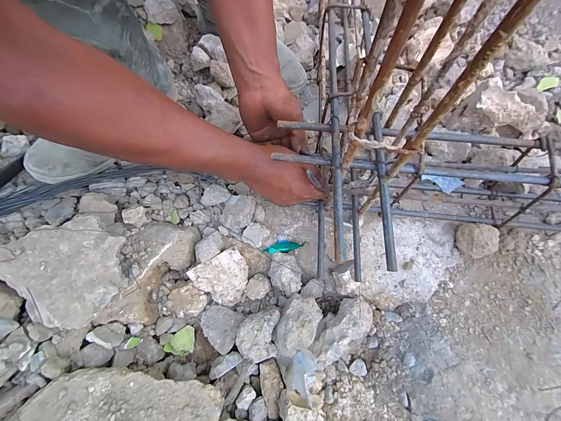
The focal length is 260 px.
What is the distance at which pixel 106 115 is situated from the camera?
0.746ft

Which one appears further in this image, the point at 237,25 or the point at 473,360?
the point at 473,360

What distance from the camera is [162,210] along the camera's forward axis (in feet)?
1.423

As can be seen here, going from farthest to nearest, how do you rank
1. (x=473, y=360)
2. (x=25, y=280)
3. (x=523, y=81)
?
(x=523, y=81), (x=473, y=360), (x=25, y=280)

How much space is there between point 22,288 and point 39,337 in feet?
0.199

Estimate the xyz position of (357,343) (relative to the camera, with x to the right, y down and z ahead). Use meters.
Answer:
(0.116, 0.200, 0.393)

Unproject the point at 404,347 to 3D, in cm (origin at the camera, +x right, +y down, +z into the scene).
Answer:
(18.0, 19.9, 38.0)

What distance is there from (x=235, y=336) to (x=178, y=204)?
228 mm

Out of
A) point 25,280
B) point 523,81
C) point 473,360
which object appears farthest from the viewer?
point 523,81

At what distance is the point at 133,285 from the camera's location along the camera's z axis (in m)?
0.348

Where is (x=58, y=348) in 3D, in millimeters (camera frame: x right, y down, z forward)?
(-265, 164, 312)

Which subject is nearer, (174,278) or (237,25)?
(237,25)

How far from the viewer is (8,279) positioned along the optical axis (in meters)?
0.292

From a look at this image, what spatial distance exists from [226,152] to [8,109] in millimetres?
184

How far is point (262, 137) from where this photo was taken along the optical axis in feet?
1.418

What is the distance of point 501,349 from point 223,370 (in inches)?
14.95

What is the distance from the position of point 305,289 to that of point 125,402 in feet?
0.812

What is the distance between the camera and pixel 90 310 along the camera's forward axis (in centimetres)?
29.0

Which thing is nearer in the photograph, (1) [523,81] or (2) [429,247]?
(2) [429,247]

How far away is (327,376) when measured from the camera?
37.0 centimetres

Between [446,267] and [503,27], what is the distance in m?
0.350

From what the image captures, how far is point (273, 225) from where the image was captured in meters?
0.446

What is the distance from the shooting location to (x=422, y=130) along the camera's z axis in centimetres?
21.9
